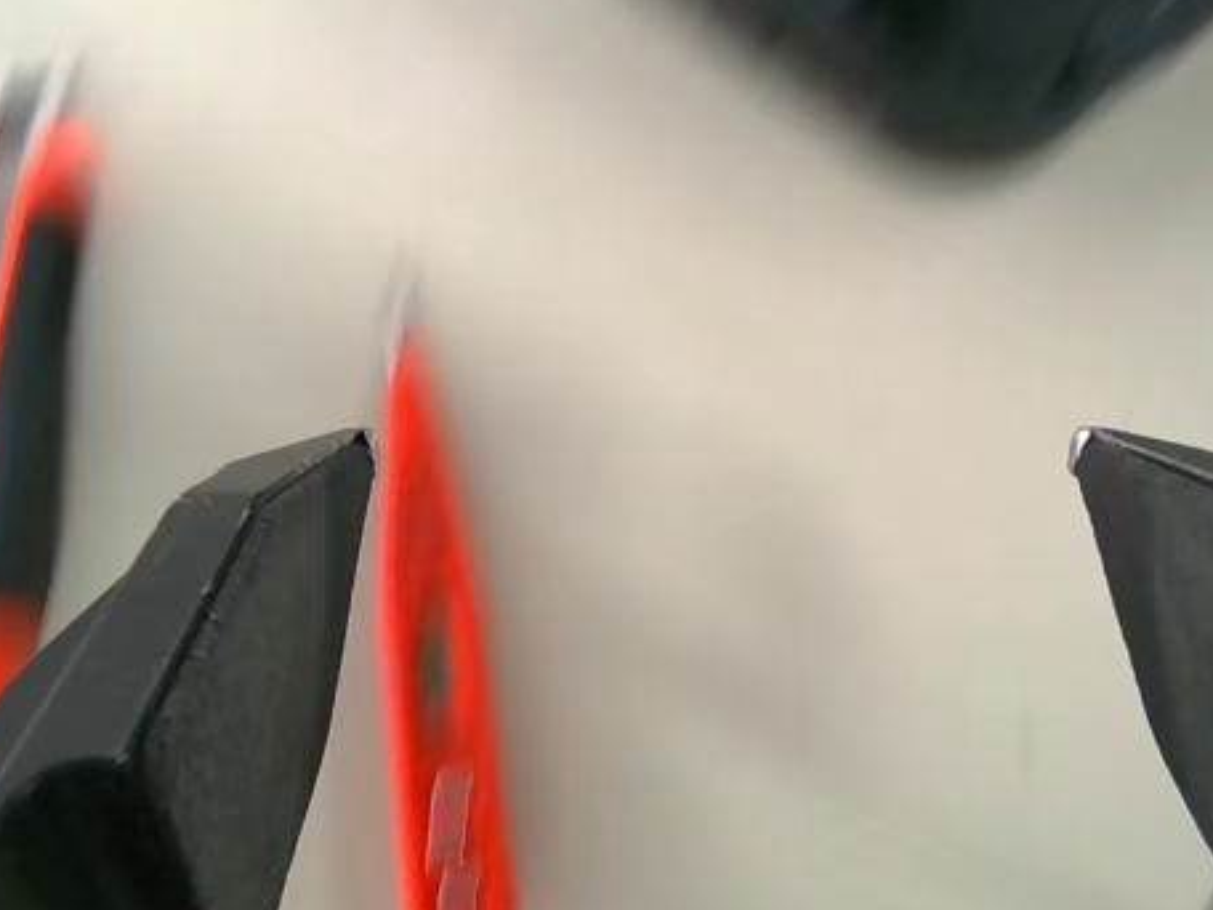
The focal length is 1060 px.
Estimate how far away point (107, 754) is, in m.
0.057
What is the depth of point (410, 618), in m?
0.162
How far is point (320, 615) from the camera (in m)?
0.088
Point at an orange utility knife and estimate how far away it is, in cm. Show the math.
Location: (445, 757)
Edge pixels: (379, 632), (486, 623)
Size in pixels = sqrt((486 - 379)**2 + (632 - 623)**2) = 107 px
Physical size ~ 1.6 cm
Depth = focal length * physical size / size in pixels = 1060 * 1.6 / 107 = 15.9 cm
